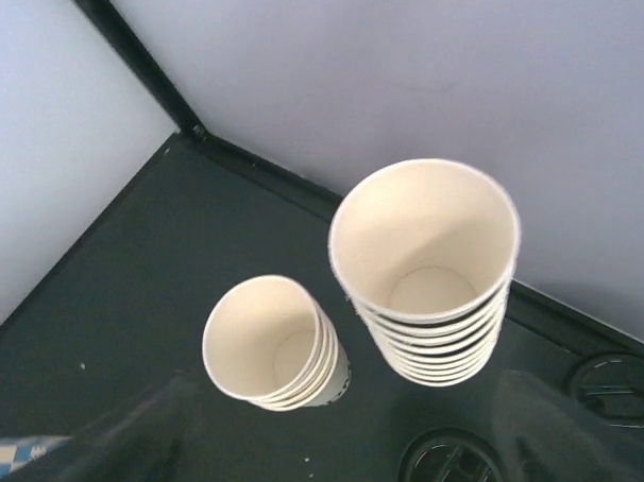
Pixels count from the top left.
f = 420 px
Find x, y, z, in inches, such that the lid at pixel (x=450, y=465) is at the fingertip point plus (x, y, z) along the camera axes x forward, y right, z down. (8.1, 3.2, 4.9)
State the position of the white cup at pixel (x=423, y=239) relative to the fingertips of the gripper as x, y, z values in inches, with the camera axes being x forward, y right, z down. (6.8, 2.1, -1.5)
